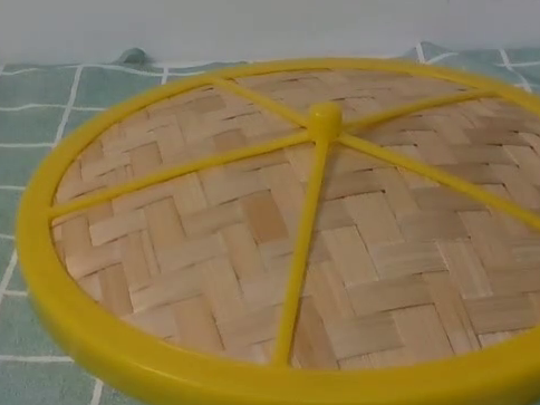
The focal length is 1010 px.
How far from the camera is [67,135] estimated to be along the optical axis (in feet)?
1.659

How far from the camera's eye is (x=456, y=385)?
329 millimetres

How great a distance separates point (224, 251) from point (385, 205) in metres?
0.066

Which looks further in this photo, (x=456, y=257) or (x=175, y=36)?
(x=175, y=36)

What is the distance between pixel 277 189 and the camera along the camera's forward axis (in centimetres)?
40.6

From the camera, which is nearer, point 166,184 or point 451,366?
point 451,366

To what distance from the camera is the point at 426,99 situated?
475 millimetres

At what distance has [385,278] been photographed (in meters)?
0.365

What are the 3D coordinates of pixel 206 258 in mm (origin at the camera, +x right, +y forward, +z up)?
(-24, 377, -21)

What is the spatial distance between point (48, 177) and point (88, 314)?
104mm

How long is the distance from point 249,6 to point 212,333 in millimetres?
268

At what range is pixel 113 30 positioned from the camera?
0.575 metres

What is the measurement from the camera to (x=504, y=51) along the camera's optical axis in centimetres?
57.6

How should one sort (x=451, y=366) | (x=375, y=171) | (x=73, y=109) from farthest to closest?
(x=73, y=109)
(x=375, y=171)
(x=451, y=366)

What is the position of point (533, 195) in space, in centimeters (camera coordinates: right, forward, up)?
(10.5, 40.9, 0.2)

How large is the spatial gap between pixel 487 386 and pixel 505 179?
11.3 centimetres

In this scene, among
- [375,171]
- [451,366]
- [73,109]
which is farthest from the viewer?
[73,109]

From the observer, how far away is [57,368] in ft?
1.186

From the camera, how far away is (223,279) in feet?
1.205

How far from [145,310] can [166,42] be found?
0.256m

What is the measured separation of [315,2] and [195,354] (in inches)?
11.09

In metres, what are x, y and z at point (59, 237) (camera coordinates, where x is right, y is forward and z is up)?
(-0.085, 0.404, -0.014)

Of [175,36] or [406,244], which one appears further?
[175,36]
